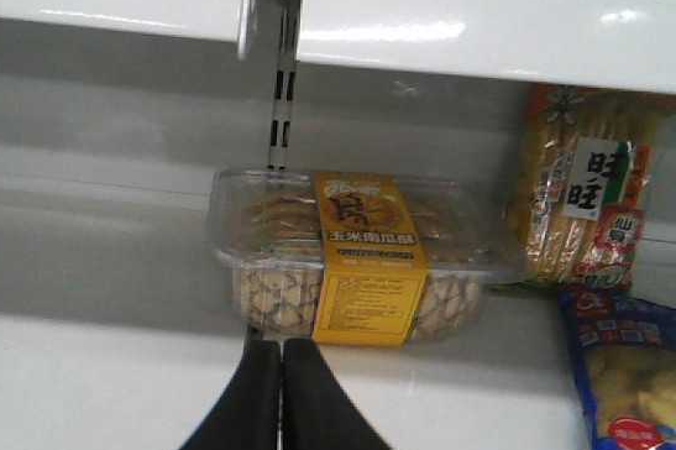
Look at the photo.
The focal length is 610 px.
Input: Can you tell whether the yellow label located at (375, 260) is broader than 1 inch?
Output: yes
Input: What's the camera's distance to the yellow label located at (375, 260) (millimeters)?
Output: 430 millimeters
